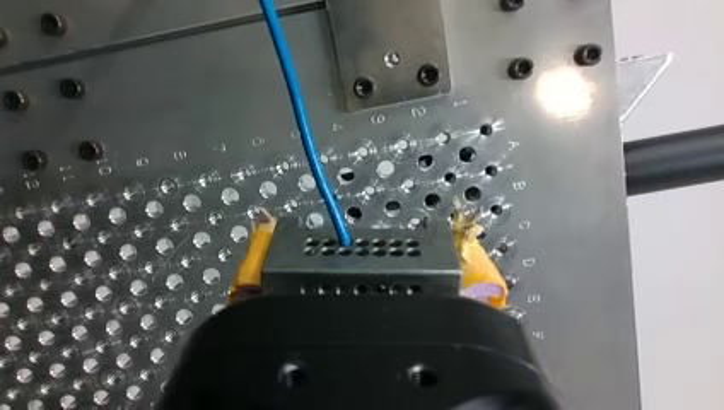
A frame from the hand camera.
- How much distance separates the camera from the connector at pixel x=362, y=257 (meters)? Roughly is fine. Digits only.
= 0.11
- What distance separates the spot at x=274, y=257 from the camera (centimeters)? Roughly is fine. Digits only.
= 11
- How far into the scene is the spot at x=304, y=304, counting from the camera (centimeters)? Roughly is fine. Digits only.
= 9
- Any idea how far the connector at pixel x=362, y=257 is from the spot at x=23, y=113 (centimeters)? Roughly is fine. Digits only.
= 24
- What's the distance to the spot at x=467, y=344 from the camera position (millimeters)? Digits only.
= 80
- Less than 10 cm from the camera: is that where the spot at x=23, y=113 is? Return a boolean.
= False
